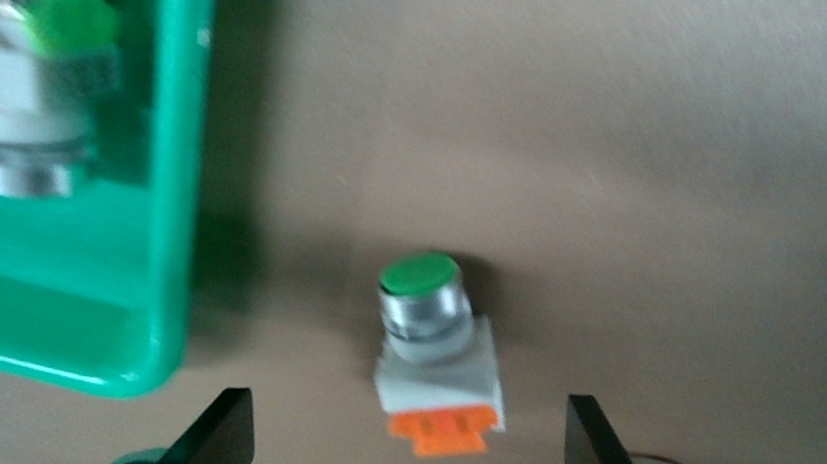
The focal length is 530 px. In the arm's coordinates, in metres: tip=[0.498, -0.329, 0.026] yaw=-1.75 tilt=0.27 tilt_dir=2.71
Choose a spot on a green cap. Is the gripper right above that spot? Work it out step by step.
Green cap: at (419, 273)
Where the gripper would land: (413, 411)
Error right in the image ≈ 0.002 m
Error up in the image ≈ 0.044 m
Image right, in the arm's axes = (cos(yaw), sin(yaw)) = (cos(-1.75), sin(-1.75)) = (-0.178, -0.984)
Image up, in the arm's axes = (-sin(yaw), cos(yaw)) = (0.984, -0.178)
Move = error right × image right + error up × image up = 0.002 × (-0.178, -0.984) + 0.044 × (0.984, -0.178) = (0.043, -0.010) m
Target = tip + move = (0.498, -0.329) + (0.043, -0.010) = (0.541, -0.339) m
Length of the move = √(0.043² + (-0.010)²) = 0.044 m
Lined up (within 0.02 m)? 0.044 ≥ 0.02, so no
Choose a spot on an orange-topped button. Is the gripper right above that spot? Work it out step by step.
Orange-topped button: at (444, 431)
Where the gripper would land: (413, 411)
Error right in the image ≈ 0.010 m
Error up in the image ≈ -0.008 m
Image right, in the arm's axes = (cos(yaw), sin(yaw)) = (cos(-1.75), sin(-1.75)) = (-0.178, -0.984)
Image up, in the arm's axes = (-sin(yaw), cos(yaw)) = (0.984, -0.178)
Move = error right × image right + error up × image up = 0.010 × (-0.178, -0.984) + (-0.008) × (0.984, -0.178) = (-0.010, -0.008) m
Target = tip + move = (0.498, -0.329) + (-0.010, -0.008) = (0.488, -0.337) m
Length of the move = √((-0.010)² + (-0.008)²) = 0.013 m
Lined up (within 0.02 m)? 0.013 < 0.02, so yes
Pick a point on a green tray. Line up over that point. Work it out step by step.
Green tray: at (92, 260)
Where the gripper would land: (413, 411)
Error right in the image ≈ -0.117 m
Error up in the image ≈ 0.041 m
Image right, in the arm's axes = (cos(yaw), sin(yaw)) = (cos(-1.75), sin(-1.75)) = (-0.178, -0.984)
Image up, in the arm's axes = (-sin(yaw), cos(yaw)) = (0.984, -0.178)
Move = error right × image right + error up × image up = -0.117 × (-0.178, -0.984) + 0.041 × (0.984, -0.178) = (0.061, 0.108) m
Target = tip + move = (0.498, -0.329) + (0.061, 0.108) = (0.559, -0.221) m
Length of the move = √(0.061² + 0.108²) = 0.124 m
Already lined up (within 0.02 m)? 0.124 ≥ 0.02, so no
